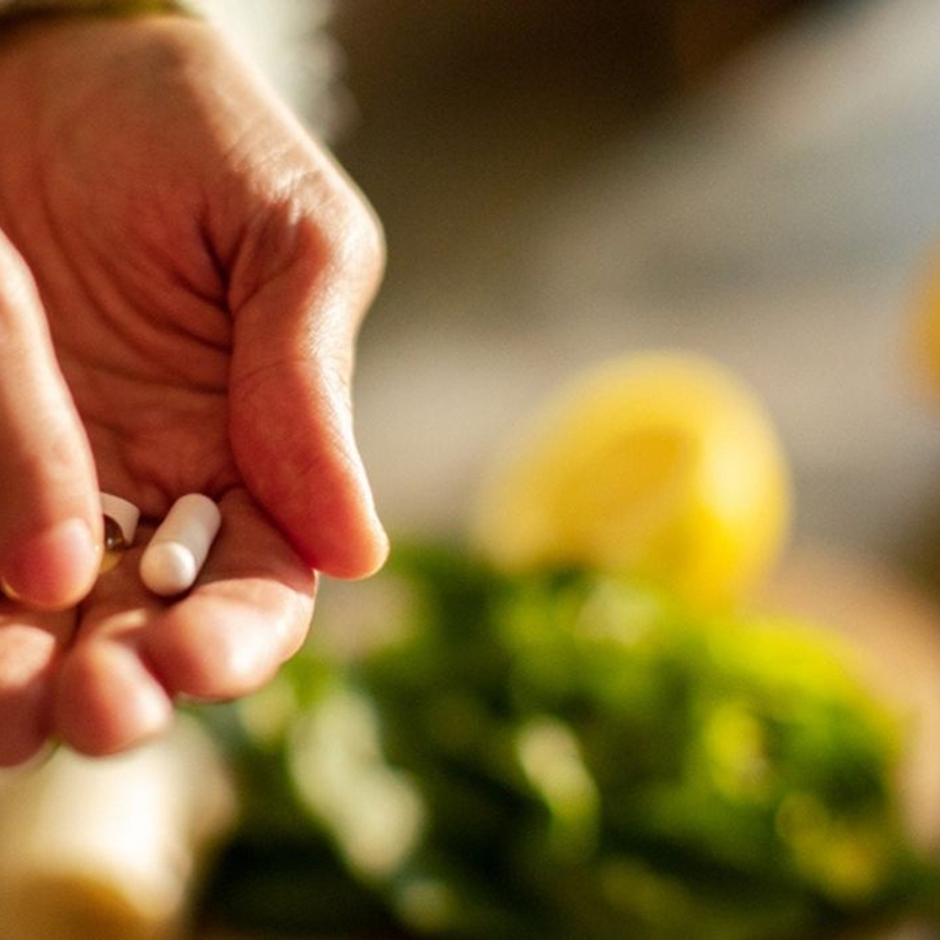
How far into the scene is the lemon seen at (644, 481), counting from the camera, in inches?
19.4 in.
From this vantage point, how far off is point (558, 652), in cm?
44.1 cm.
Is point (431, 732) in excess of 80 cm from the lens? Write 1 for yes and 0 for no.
0
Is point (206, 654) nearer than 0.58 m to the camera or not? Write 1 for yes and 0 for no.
1
